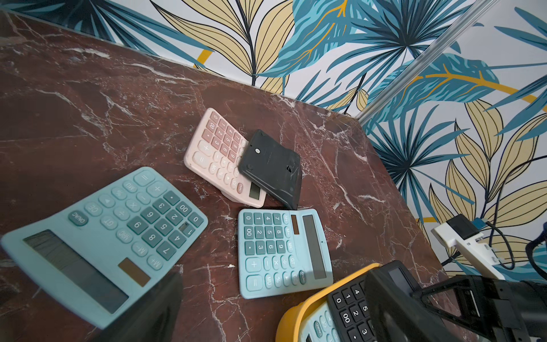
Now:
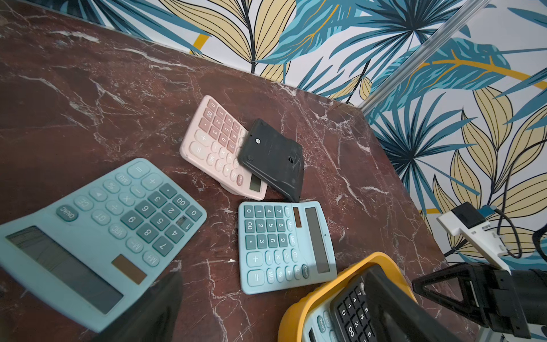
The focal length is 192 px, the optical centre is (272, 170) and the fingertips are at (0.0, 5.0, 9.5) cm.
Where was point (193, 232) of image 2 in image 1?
[194, 238]
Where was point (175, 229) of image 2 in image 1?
[178, 234]
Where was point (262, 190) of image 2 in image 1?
[261, 198]
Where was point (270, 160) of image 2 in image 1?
[269, 169]
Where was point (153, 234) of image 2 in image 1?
[157, 239]
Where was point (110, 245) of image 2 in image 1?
[117, 249]
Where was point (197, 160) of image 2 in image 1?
[199, 168]
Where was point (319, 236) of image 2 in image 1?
[316, 243]
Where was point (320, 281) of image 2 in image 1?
[317, 287]
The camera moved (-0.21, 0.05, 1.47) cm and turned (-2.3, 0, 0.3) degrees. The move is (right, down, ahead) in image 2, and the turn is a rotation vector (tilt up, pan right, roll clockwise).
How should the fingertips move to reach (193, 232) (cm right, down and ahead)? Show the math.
Same point in image 1: (194, 238)
Lens distortion: small
Without the rotation = (194, 238) rotated by (2.3, 0, -0.3) degrees = (195, 230)
Shift in x = 195 - 193 = 2 px, too small to triangulate
Estimated depth ≈ 24.5 cm
Right of the camera ≈ -10.2 cm
Down from the camera ≈ 7.5 cm
Offset = (right, down, depth) - fingertips = (-10.2, 7.5, 24.5) - (0.0, 5.0, 9.5) = (-10.2, 2.5, 15.0) cm
If I closed now, would that point be between the fingertips? no
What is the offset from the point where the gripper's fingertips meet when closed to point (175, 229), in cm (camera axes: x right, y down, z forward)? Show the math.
Same point in image 1: (178, 234)
Lens distortion: small
Without the rotation = (178, 234) rotated by (2.3, 0, -0.3) degrees = (179, 226)
Shift in x = 179 - 175 = 4 px, too small to triangulate
Estimated depth ≈ 23.3 cm
Right of the camera ≈ -11.9 cm
Down from the camera ≈ 6.7 cm
Offset = (right, down, depth) - fingertips = (-11.9, 6.7, 23.3) - (0.0, 5.0, 9.5) = (-11.9, 1.7, 13.8) cm
If I closed now, would that point be between the fingertips? no
